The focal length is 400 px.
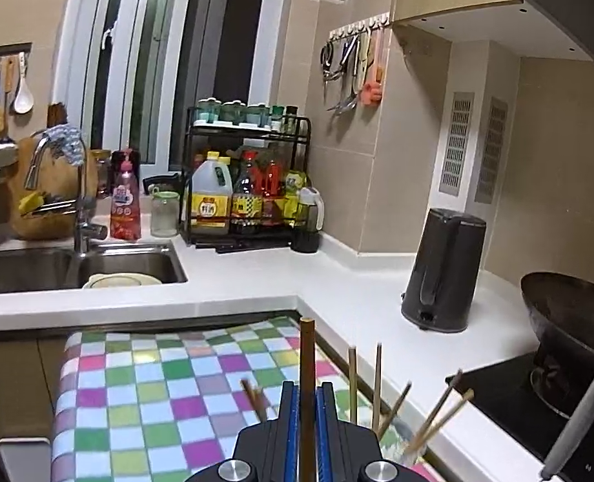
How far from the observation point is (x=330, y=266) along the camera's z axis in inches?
44.30

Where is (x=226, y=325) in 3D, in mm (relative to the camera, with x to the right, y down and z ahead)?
(-155, 182, 843)

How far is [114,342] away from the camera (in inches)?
26.68

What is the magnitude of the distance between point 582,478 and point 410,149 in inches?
35.45

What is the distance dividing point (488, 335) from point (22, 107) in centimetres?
145.3

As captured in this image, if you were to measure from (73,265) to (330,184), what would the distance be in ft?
2.627

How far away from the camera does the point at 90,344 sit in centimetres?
65.5

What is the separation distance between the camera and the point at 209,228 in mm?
1193

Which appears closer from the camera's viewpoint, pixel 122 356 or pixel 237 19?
pixel 122 356

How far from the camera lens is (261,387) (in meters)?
0.621

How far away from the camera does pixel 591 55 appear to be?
26.41 inches

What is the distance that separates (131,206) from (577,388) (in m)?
1.233

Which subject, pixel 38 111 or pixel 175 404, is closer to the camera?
pixel 175 404

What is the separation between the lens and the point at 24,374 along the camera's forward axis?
68.0 cm

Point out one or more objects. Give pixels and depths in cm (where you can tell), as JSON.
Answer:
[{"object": "dark kettle", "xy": [443, 271], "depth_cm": 75.5}, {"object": "sink", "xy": [62, 268], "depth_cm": 104.1}, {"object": "checkered table", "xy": [140, 410], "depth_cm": 52.2}, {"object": "condiment rack", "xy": [253, 197], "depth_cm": 124.1}, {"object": "fork", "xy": [585, 403]}]

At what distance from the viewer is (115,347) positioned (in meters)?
0.663

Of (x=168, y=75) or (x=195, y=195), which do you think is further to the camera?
(x=168, y=75)

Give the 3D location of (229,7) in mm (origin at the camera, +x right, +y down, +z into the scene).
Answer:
(-248, -866, 1266)
